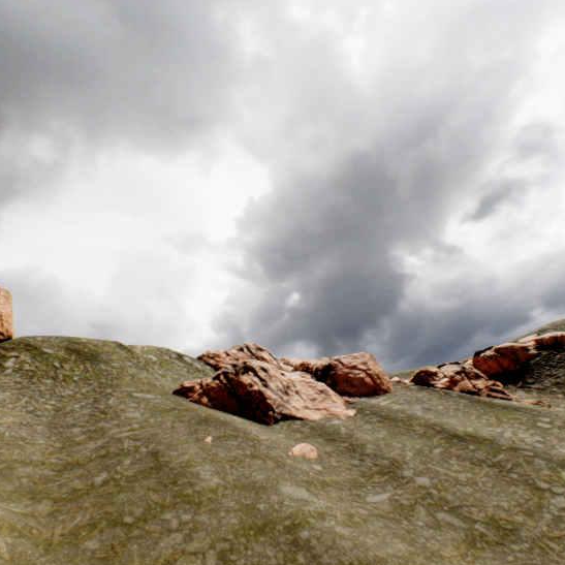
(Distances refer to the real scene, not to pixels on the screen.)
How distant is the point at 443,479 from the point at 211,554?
14897 mm

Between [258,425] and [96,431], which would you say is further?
[258,425]

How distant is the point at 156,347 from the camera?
5276cm

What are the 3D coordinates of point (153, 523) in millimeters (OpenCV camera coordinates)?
(-5851, 10965, 14316)

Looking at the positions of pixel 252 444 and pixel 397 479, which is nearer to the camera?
pixel 397 479

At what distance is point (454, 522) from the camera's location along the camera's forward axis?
1655cm

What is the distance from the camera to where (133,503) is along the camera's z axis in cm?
1556

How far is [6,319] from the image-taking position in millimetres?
41118

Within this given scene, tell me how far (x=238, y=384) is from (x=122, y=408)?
35.3ft

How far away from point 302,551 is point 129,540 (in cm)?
725

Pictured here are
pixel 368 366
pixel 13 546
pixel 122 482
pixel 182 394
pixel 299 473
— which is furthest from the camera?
pixel 368 366

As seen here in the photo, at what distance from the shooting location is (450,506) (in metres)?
17.7

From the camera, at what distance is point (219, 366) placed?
180ft

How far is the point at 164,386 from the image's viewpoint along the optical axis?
37.2 m

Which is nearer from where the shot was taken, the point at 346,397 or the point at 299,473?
the point at 299,473

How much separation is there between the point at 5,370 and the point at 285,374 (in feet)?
94.6

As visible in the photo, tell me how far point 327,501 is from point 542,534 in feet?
33.6

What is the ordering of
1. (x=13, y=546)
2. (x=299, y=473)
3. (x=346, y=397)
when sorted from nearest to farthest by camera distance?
1. (x=13, y=546)
2. (x=299, y=473)
3. (x=346, y=397)

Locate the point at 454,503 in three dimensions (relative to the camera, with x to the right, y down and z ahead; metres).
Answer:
(9.52, 12.37, 17.92)

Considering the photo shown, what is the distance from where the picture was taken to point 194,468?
18.7 m

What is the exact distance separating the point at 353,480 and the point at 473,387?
24965 mm

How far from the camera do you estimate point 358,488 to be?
19.7 m

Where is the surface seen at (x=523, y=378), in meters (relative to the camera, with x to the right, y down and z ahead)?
(34.50, 14.17, 47.56)
